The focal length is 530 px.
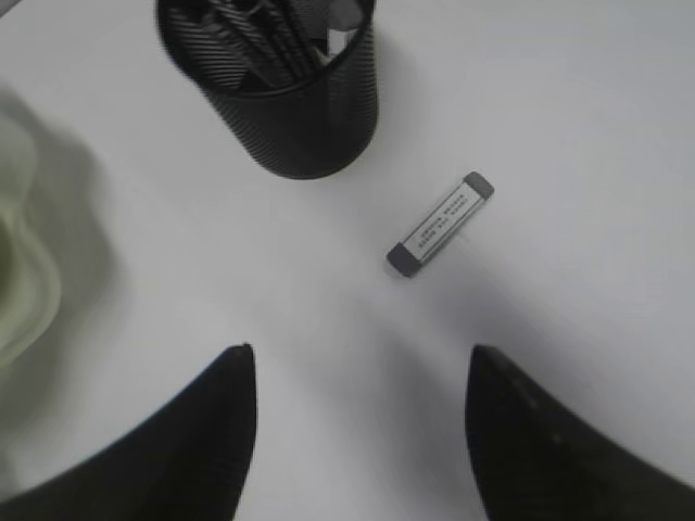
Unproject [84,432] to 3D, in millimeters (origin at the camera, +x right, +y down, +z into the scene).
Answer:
(-131, 95, 268)

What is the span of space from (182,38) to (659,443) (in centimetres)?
26.3

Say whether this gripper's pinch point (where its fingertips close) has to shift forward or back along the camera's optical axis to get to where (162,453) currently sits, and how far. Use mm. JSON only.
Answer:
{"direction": "back", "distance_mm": 44}

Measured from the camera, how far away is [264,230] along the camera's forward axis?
0.278 meters

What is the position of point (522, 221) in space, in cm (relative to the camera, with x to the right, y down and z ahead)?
(8.7, -0.9, 26.5)

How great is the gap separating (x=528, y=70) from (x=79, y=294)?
0.262 metres

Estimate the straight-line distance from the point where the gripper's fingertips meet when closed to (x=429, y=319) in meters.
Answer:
0.146

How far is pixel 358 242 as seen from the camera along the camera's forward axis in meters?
0.272

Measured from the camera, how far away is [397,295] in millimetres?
265

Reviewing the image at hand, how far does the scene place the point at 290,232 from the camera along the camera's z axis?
0.906ft

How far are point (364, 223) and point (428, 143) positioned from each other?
2.10 inches

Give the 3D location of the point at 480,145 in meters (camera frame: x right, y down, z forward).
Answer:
(0.068, -0.049, 0.275)

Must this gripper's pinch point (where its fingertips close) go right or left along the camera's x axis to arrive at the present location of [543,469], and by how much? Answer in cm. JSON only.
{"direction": "right", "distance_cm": 2.6}

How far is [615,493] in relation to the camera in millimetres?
66

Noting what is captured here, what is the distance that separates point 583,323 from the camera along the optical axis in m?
0.253

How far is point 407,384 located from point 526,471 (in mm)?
176

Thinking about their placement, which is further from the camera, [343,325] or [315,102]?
[343,325]

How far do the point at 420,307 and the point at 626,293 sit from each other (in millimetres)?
96

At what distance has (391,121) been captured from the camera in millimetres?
282

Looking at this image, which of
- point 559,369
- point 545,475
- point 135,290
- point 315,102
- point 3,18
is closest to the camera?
point 545,475

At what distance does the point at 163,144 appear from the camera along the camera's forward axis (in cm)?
29.2

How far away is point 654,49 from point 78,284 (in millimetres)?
322

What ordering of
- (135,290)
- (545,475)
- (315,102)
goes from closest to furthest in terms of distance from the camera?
(545,475)
(315,102)
(135,290)

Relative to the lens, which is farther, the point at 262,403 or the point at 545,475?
the point at 262,403

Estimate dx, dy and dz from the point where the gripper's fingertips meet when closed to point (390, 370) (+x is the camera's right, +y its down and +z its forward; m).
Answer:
(0.018, 0.031, 0.138)

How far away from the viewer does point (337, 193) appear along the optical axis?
278mm

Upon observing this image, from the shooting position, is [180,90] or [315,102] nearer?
[315,102]
